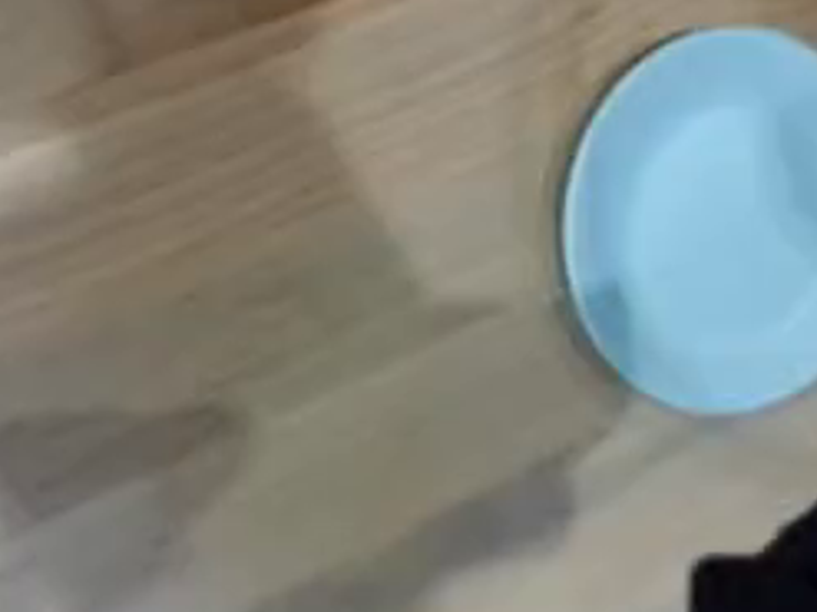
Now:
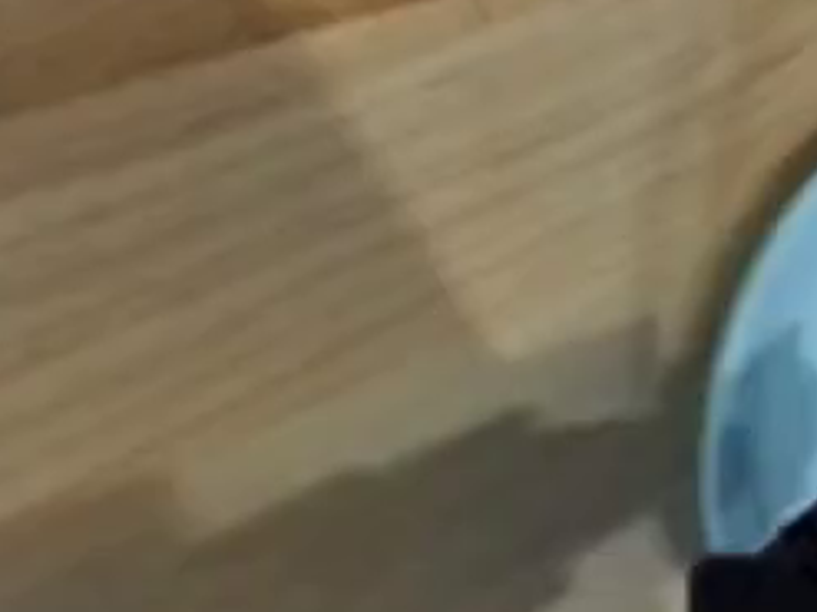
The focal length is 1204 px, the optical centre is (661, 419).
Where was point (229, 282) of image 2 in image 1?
[249, 146]
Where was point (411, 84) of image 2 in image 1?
[340, 41]
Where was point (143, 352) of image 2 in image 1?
[208, 180]
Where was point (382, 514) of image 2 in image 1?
[354, 281]
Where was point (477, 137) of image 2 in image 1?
[384, 67]
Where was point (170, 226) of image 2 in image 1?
[216, 117]
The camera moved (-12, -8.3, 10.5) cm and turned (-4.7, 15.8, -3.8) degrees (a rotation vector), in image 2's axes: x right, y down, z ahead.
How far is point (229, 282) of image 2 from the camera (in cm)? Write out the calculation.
Same point in image 1: (249, 146)
Lens distortion: small
With the camera's turn undone = (249, 146) rotated by (4.7, -15.8, 3.8) degrees = (-162, -55)
Disparity in x = -162 - 229 = -391 px
Pixels from centre = -162 - 661 = -823 px
Depth = (focal length · move right - pixels from centre · move ahead) / disparity = (1204 · (-12) - (-823) · 10.5) / (-391) = (-14448 - (-8641.5)) / (-391) = -5806.5 / (-391) = 14.9 cm
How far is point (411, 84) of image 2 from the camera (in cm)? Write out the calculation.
Same point in image 1: (340, 41)
Lens distortion: small
With the camera's turn undone = (340, 41) rotated by (4.7, -15.8, 3.8) degrees = (-38, -162)
Disparity in x = -38 - 411 = -449 px
Pixels from centre = -38 - 661 = -699 px
Depth = (focal length · move right - pixels from centre · move ahead) / disparity = (1204 · (-12) - (-699) · 10.5) / (-449) = (-14448 - (-7339.5)) / (-449) = -7108.5 / (-449) = 15.8 cm
